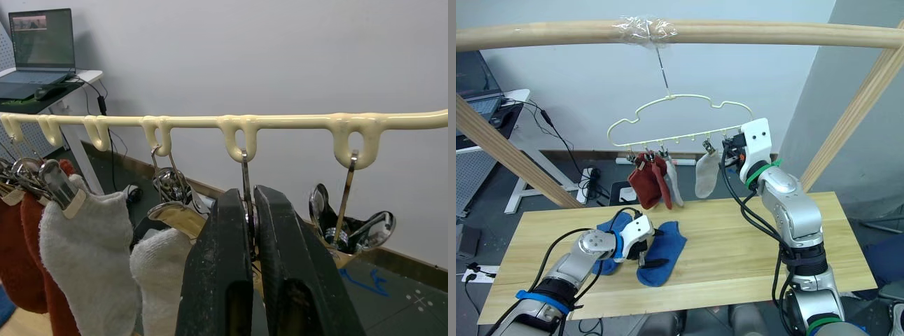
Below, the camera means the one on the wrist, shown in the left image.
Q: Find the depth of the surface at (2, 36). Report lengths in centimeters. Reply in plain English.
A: Looking through the camera, the surface at (2, 36) is about 115.2 cm away.
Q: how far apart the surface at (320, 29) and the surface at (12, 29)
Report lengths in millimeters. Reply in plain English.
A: Straight-line distance, the surface at (320, 29) to the surface at (12, 29): 1119 mm.
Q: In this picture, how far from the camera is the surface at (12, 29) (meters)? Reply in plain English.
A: From where the picture was taken, the surface at (12, 29) is about 1.027 m away.
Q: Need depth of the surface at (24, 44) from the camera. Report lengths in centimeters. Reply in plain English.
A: The distance from the camera to the surface at (24, 44) is 101.9 cm.
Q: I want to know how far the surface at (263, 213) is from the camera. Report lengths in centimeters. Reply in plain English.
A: In this image, the depth of the surface at (263, 213) is roughly 8.2 cm.
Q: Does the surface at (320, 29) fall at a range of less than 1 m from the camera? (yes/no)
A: Yes.
